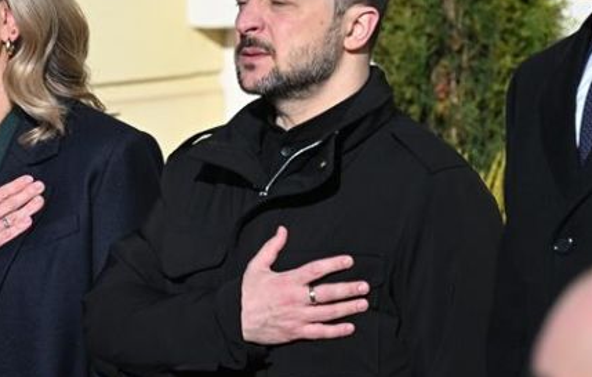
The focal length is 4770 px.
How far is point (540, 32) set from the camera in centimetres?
1334

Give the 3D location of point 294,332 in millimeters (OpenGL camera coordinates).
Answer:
(-2, -255, -8465)

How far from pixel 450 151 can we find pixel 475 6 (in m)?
4.51

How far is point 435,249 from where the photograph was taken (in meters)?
8.61

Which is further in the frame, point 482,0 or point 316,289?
point 482,0

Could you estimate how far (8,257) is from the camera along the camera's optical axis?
966 centimetres

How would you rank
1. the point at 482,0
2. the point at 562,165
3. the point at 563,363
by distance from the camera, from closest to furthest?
the point at 563,363 → the point at 562,165 → the point at 482,0

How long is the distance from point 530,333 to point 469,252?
0.35 meters

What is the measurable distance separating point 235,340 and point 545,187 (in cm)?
62

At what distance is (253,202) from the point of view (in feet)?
29.2

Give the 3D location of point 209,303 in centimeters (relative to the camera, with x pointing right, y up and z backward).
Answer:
(-16, -21, -863)

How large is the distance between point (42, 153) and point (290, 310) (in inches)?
58.5

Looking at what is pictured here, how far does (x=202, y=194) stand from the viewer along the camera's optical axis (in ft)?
29.7

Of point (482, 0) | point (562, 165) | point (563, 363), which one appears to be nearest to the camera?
point (563, 363)

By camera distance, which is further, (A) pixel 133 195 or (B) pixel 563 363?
(A) pixel 133 195

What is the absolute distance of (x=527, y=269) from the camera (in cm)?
839

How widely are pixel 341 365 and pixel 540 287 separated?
41cm

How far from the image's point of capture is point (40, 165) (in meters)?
9.82

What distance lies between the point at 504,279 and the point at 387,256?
0.23 meters

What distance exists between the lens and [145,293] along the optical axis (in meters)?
9.00

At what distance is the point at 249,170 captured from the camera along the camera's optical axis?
29.2 ft

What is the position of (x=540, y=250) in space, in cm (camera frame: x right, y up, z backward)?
(43, -11, -834)
